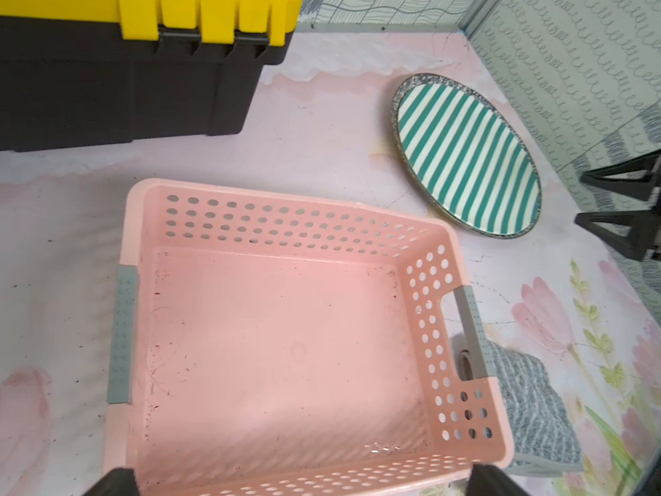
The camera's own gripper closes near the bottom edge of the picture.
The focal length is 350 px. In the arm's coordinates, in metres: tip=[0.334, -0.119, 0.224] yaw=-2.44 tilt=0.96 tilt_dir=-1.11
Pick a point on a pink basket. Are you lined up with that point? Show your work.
Pink basket: at (290, 399)
Where the gripper would land, going straight down: (218, 475)
Error right in the image ≈ 0.057 m
Error up in the image ≈ 0.057 m
Image right, in the arm's axes = (cos(yaw), sin(yaw)) = (cos(-2.44), sin(-2.44)) = (-0.764, -0.645)
Image up, in the arm's axes = (-sin(yaw), cos(yaw)) = (0.645, -0.764)
Move = error right × image right + error up × image up = 0.057 × (-0.764, -0.645) + 0.057 × (0.645, -0.764) = (-0.007, -0.080) m
Target = tip + move = (0.334, -0.119) + (-0.007, -0.080) = (0.327, -0.199) m
Length of the move = √((-0.007)² + (-0.080)²) = 0.080 m
Lined up (within 0.02 m)? 0.080 ≥ 0.02, so no
